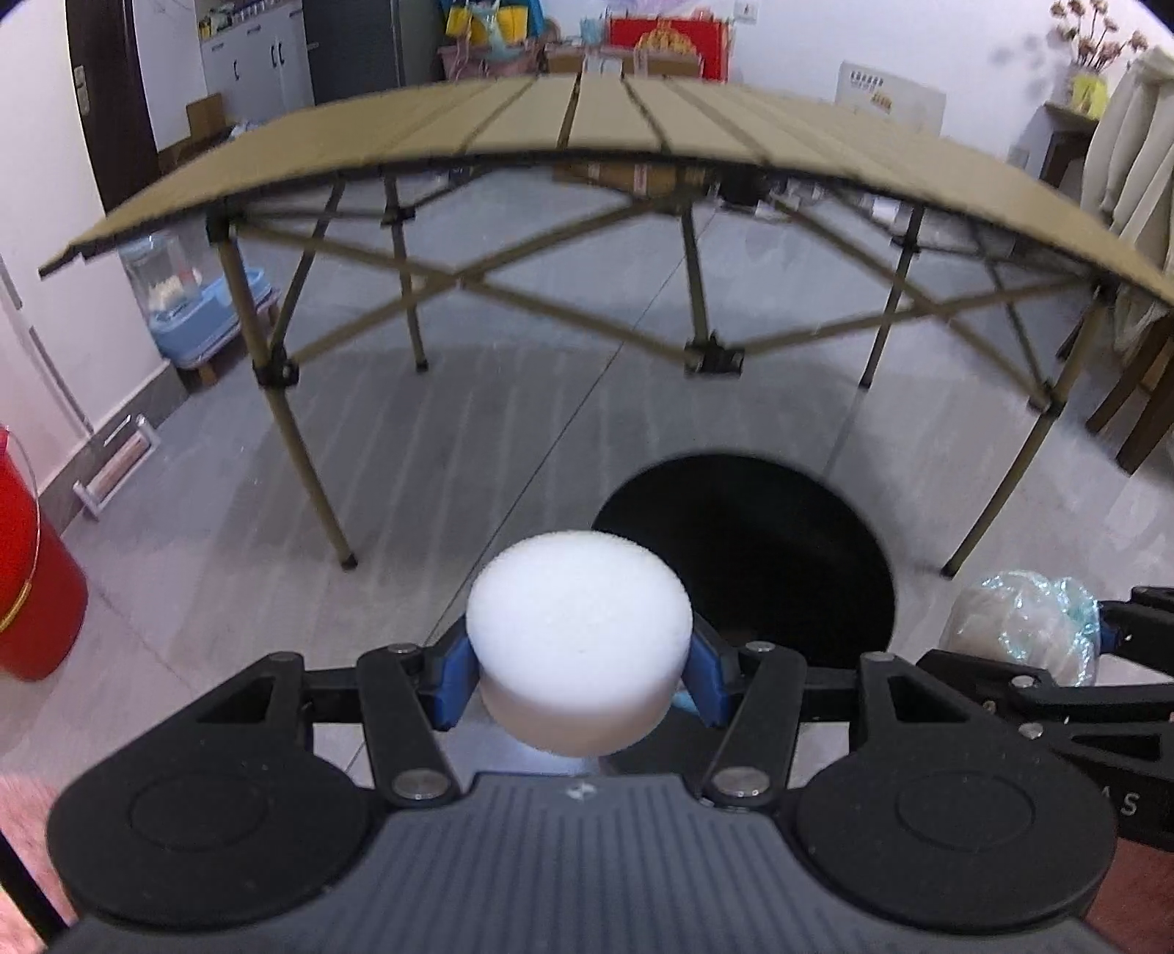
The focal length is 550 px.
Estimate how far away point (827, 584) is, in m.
0.422
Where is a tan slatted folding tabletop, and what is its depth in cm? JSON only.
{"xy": [588, 122], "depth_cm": 32.1}
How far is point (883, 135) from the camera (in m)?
0.442
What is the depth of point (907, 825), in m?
0.046
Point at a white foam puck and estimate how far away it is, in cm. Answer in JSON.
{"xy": [580, 632], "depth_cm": 11.6}
